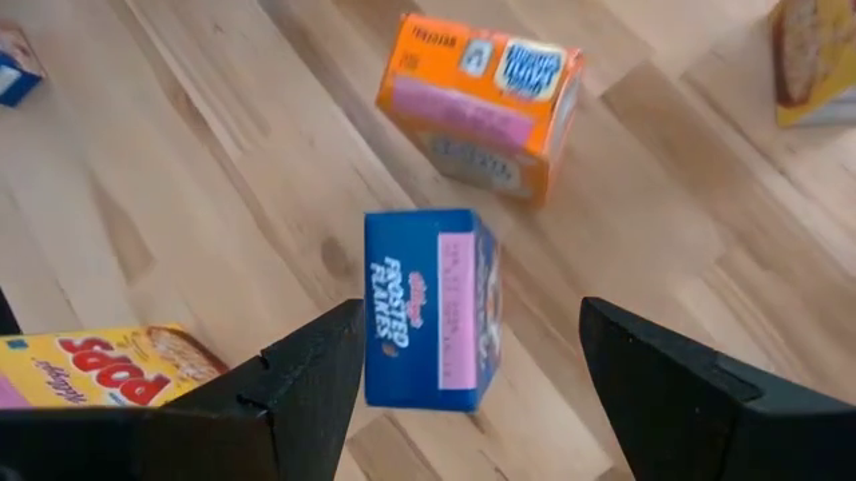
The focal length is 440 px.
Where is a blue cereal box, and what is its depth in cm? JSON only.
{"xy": [430, 306], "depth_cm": 15.5}
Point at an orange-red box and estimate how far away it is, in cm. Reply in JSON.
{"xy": [479, 108], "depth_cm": 15.8}
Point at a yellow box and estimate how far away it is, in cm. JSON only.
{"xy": [94, 368], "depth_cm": 23.1}
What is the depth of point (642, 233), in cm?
25.8
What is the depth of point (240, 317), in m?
0.311
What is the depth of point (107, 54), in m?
0.363
